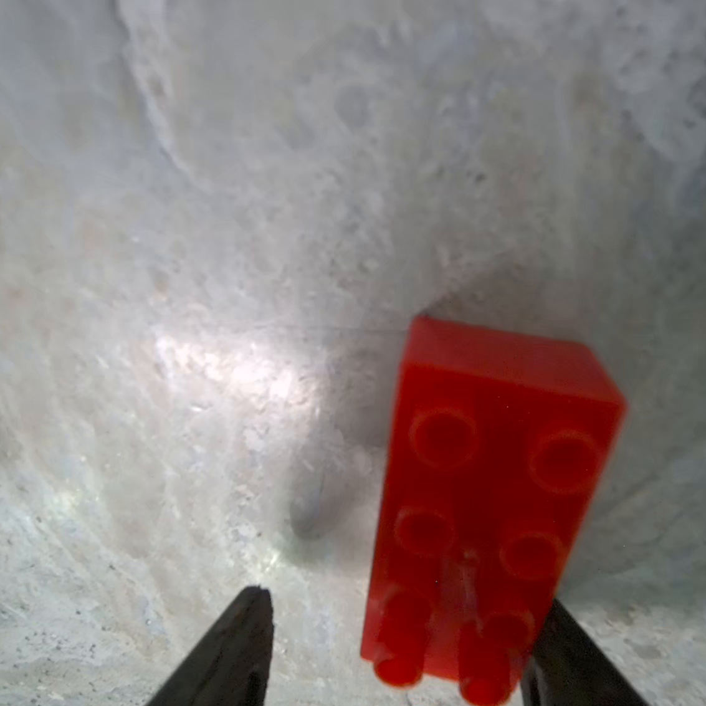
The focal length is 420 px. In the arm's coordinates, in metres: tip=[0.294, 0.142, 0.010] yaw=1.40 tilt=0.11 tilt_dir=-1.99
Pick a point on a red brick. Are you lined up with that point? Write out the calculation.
Red brick: pixel (495, 491)
Spot straight below the gripper: (383, 609)
Gap right in the image ≈ 0.018 m
Gap up in the image ≈ 0.042 m
Image right, in the arm's axes = (cos(yaw), sin(yaw)) = (cos(1.40), sin(1.40)) = (0.170, 0.985)
Image up, in the arm's axes = (-sin(yaw), cos(yaw)) = (-0.985, 0.170)
Move = gap right × image right + gap up × image up = 0.018 × (0.170, 0.985) + 0.042 × (-0.985, 0.170) = (-0.038, 0.025) m
New position = tip + move = (0.294, 0.142) + (-0.038, 0.025) = (0.256, 0.167) m
Distance to move = √((-0.038)² + 0.025²) = 0.045 m
Lined up (within 0.02 m)? 0.045 ≥ 0.02, so no
